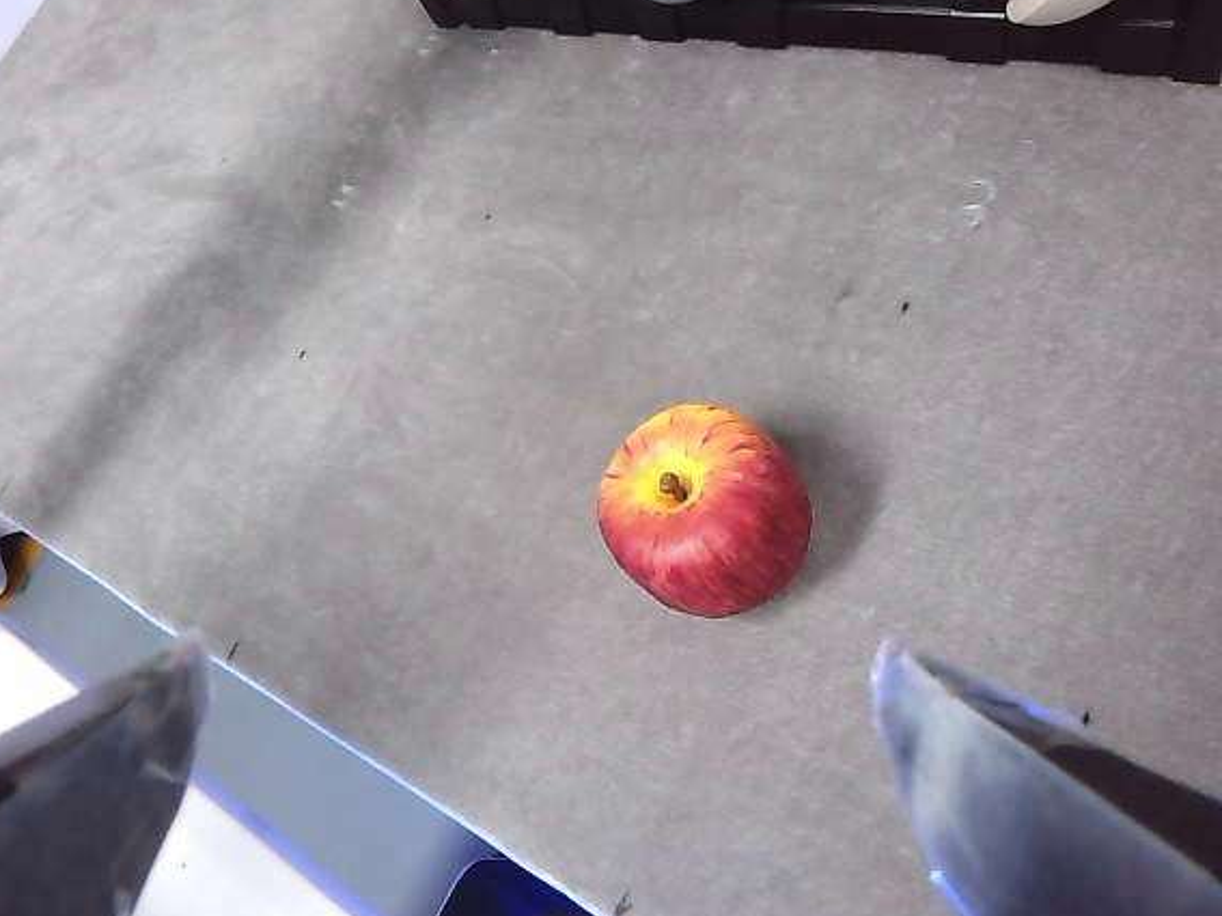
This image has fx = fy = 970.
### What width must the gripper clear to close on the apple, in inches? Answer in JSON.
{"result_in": 2.9}

